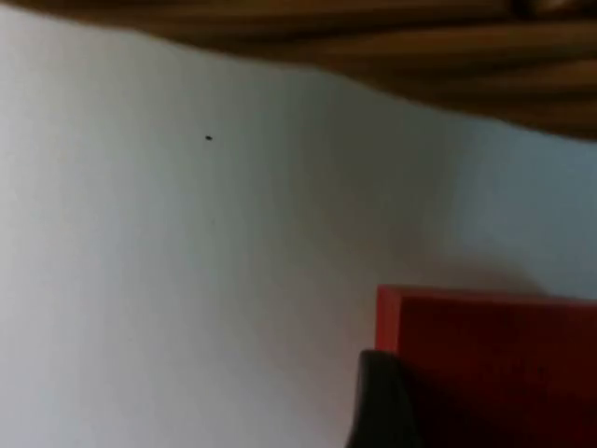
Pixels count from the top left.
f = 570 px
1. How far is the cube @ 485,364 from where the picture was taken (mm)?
111 mm
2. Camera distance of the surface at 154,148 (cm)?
17.0 cm
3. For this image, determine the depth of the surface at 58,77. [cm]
17.3 cm
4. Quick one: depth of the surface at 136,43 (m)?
0.172 m
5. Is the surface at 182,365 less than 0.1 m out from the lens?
no
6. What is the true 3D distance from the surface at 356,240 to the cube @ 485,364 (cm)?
6.3 cm
